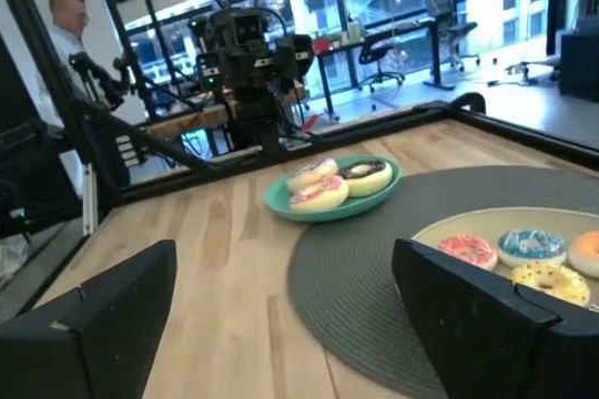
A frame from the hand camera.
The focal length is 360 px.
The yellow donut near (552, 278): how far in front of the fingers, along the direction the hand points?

About 5.3 in.

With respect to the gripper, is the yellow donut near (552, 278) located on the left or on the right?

Right.

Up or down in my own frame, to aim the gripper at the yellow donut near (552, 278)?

Down.

